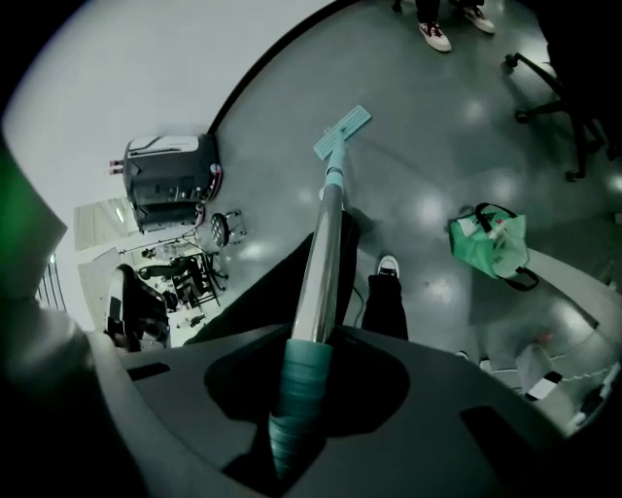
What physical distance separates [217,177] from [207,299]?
91.97 inches

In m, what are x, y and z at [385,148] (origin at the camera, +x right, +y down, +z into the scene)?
(0.347, -0.482, 0.573)

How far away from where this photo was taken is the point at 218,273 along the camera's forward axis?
1.891 m

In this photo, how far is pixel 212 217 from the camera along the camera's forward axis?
1.284 m

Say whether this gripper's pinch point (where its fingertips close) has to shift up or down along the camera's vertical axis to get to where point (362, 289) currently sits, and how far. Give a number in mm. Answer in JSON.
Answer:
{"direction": "down", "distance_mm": 174}

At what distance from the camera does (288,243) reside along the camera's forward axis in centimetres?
105.4

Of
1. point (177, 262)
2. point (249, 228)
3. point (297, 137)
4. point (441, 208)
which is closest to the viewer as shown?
point (441, 208)

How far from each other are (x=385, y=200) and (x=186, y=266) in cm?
231.9

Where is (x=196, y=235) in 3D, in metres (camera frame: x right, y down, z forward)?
(-2.081, -0.254, 2.257)

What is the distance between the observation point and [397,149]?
0.543 metres

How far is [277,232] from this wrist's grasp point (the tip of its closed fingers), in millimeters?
1038

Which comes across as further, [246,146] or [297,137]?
[246,146]

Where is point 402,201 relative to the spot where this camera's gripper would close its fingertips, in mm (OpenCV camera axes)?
(424, -274, 489)

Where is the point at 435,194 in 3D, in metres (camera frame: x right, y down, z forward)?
(0.538, -0.243, 0.504)

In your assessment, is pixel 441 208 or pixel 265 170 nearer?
pixel 441 208

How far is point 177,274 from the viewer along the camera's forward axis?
1.545m

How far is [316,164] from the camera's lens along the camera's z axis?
79.5cm

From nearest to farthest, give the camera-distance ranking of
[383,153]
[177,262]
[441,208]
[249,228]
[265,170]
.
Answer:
[441,208] < [383,153] < [265,170] < [249,228] < [177,262]

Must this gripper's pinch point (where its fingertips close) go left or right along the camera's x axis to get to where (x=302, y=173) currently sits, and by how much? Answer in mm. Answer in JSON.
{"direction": "left", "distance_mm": 51}

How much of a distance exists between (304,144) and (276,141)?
273 mm

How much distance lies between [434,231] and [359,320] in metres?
0.676

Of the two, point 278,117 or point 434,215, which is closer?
point 434,215

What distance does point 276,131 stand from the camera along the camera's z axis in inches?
35.14

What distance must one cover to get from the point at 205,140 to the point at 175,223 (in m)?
1.317

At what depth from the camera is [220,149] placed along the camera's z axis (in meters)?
1.361

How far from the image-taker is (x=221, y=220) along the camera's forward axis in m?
1.213

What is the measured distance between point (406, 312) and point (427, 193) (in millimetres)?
605
